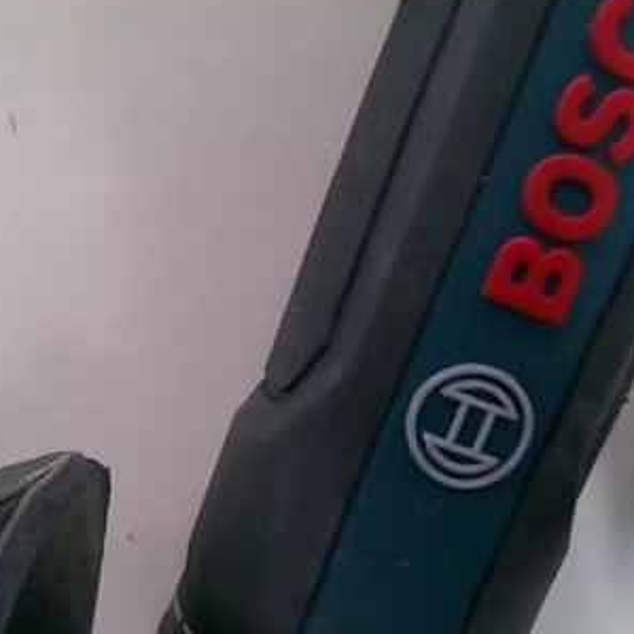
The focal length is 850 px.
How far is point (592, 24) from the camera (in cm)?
7.0
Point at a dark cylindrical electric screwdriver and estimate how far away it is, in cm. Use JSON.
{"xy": [577, 62], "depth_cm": 7.1}
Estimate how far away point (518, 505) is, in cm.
8.0
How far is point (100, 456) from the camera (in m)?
0.108
